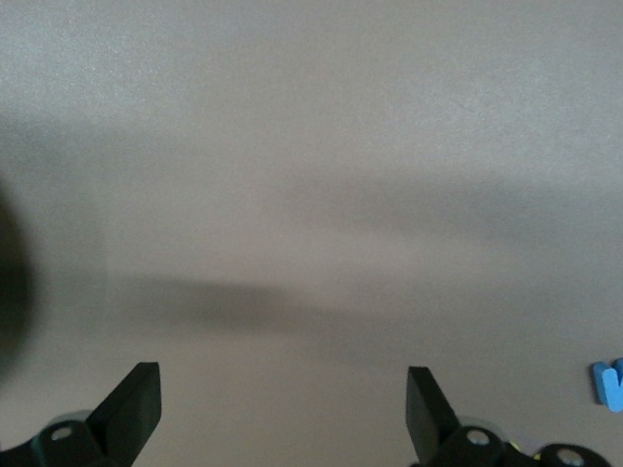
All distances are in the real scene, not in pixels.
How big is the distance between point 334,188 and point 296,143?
0.103 ft

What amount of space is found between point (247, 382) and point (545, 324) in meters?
0.183

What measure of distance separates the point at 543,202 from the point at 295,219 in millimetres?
140

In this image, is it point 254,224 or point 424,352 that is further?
point 424,352

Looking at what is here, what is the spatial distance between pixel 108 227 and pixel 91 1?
0.112 metres

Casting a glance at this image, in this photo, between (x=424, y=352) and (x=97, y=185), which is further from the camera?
(x=424, y=352)

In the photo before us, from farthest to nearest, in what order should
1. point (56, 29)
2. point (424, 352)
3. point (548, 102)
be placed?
point (424, 352), point (548, 102), point (56, 29)

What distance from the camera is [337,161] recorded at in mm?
223

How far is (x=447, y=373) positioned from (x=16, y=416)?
0.843ft

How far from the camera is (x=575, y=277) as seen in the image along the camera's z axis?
0.809ft

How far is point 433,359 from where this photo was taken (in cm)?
25.3

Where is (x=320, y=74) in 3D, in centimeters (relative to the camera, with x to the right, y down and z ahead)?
(0.5, -8.1, 21.2)

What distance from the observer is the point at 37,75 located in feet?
0.672

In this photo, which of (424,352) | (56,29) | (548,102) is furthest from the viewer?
(424,352)

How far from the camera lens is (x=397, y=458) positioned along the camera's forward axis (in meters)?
0.268

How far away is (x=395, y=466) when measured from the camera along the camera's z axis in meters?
0.269

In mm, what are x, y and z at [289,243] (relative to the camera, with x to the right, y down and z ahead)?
(-12, 6, 232)

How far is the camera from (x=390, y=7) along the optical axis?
207 millimetres

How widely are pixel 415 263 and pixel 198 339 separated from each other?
132mm

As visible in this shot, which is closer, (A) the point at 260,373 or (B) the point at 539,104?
(B) the point at 539,104

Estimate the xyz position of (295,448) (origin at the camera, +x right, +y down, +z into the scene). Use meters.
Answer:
(-0.010, 0.134, 0.262)

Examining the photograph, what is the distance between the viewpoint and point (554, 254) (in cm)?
24.2

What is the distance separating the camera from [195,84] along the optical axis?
210 millimetres
